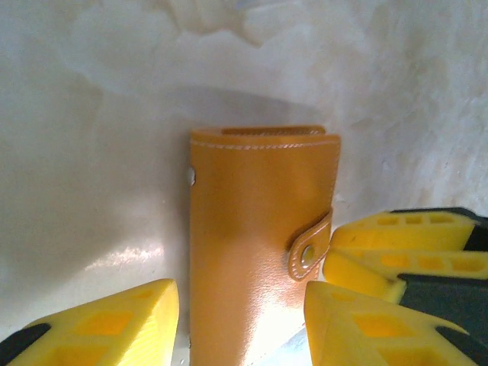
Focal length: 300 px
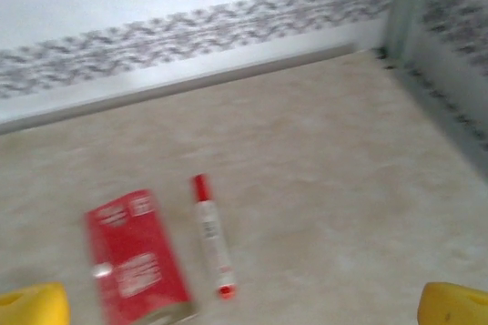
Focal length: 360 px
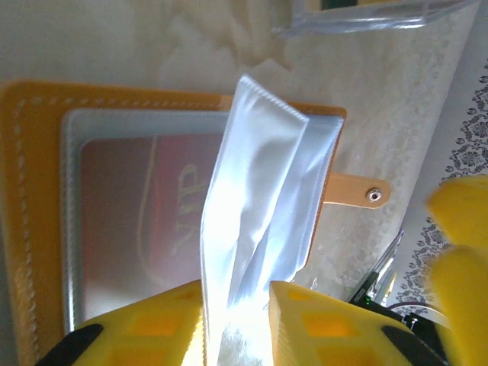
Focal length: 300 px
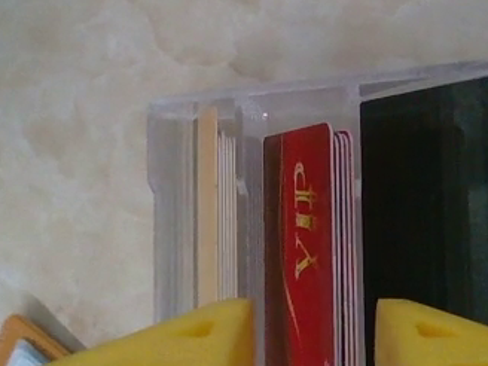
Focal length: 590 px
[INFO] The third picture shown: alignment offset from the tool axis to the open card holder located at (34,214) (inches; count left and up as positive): 1.7, 1.6
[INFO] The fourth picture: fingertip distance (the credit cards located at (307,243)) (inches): 1.8
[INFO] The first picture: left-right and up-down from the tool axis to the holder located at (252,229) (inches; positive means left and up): -0.1, 0.4
